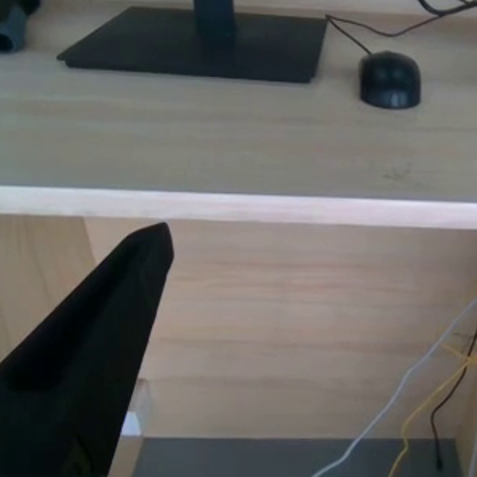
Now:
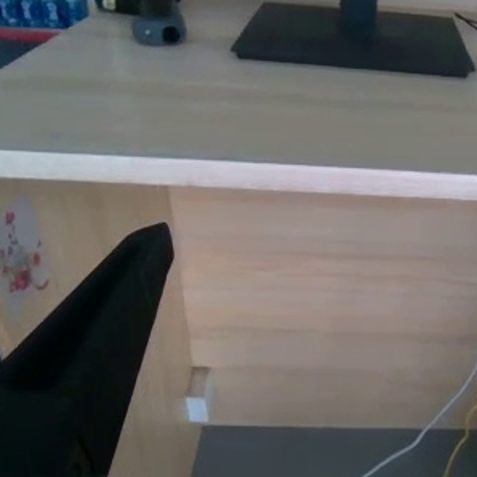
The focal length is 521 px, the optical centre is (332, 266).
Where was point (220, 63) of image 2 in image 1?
[45, 73]
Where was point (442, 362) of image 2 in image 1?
[380, 371]
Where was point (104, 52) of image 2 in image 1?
out of view
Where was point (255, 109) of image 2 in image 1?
[39, 125]
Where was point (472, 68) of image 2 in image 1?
[315, 73]
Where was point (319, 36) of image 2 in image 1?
[169, 41]
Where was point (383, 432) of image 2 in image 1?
[326, 442]
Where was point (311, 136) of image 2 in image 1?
[75, 155]
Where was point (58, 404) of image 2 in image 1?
on the gripper
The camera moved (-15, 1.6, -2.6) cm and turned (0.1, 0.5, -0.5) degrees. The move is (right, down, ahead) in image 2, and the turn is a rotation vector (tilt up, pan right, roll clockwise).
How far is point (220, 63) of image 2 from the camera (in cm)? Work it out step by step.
Same point in image 1: (45, 73)
Lens distortion: small
Corrected for the turn = (45, 73) rotated by (-0.1, -0.5, 0.5) degrees = (41, 71)
Disparity in x = 41 - 220 = -179 px
Pixels from centre = 41 - 332 = -291 px
Depth = (focal length × move right - pixels from centre × move ahead) / disparity = (521 × (-15) - (-291) × (-2.6)) / (-179) = (-7815 - 756.6) / (-179) = -8571.6 / (-179) = 47.9 cm
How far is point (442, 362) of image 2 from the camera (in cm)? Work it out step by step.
Same point in image 1: (380, 371)
Lens distortion: small
Corrected for the turn = (380, 371) rotated by (-0.1, -0.5, 0.5) degrees = (375, 372)
Disparity in x = 375 - 442 = -67 px
Pixels from centre = 375 - 332 = 43 px
Depth = (focal length × move right - pixels from centre × move ahead) / disparity = (521 × (-15) - 43 × (-2.6)) / (-67) = (-7815 - (-111.8)) / (-67) = -7703.2 / (-67) = 115.0 cm
